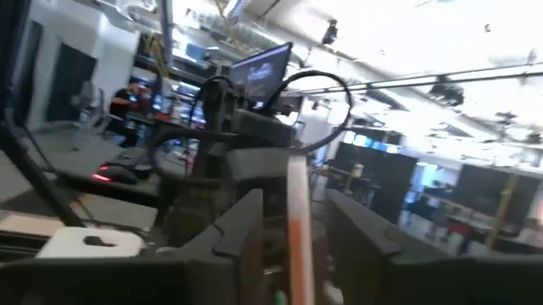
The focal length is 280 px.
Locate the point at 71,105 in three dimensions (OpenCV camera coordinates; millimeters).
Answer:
(-3340, -828, 4623)

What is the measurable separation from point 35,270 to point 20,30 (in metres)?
0.57

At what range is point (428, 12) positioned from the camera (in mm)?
2674

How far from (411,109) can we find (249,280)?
5.12 m

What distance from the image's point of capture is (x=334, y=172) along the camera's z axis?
4926 mm

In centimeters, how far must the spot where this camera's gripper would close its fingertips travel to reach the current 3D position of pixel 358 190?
474.9

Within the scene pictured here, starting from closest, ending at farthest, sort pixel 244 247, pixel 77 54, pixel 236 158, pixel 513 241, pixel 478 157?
pixel 244 247 < pixel 236 158 < pixel 513 241 < pixel 478 157 < pixel 77 54

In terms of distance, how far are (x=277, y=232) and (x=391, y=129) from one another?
492.3 centimetres

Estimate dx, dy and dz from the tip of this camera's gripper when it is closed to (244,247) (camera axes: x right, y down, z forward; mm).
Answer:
(-16, 4, -44)

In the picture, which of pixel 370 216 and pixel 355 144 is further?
pixel 355 144

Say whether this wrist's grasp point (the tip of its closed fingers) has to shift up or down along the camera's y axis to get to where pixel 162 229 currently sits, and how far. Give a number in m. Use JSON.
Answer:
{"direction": "down", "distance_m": 0.182}

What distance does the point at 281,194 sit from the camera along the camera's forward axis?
0.20 meters

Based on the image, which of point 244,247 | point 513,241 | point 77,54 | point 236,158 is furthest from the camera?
point 77,54

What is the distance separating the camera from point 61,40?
4.49m

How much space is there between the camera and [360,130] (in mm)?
4904

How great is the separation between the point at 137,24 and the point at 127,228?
5120 mm

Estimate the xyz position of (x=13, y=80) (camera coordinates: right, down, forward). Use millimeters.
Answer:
(-417, -120, 446)

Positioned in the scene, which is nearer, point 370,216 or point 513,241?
point 370,216

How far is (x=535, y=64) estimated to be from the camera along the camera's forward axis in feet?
8.78

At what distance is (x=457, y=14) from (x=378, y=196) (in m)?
2.71

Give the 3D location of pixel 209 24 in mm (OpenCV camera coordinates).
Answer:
(-942, -2074, 4367)

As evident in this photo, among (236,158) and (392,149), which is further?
(392,149)

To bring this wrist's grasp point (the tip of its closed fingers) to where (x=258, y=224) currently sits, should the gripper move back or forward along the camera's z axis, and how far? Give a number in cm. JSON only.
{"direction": "back", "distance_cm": 2.8}

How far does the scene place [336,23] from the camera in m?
3.47

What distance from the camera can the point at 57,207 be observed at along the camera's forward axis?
489 mm

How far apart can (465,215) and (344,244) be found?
337.5 centimetres

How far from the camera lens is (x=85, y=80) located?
470.4 cm
